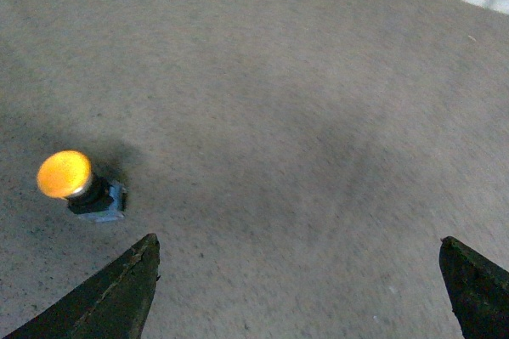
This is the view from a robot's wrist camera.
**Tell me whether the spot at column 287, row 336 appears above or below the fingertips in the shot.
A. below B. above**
A

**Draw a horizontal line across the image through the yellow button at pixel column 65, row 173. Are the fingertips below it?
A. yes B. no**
A

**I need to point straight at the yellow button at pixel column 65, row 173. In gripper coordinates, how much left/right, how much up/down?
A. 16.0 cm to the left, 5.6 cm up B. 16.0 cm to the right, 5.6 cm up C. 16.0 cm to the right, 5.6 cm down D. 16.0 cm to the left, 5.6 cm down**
D

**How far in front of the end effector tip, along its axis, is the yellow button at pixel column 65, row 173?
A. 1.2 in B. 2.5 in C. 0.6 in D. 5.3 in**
D

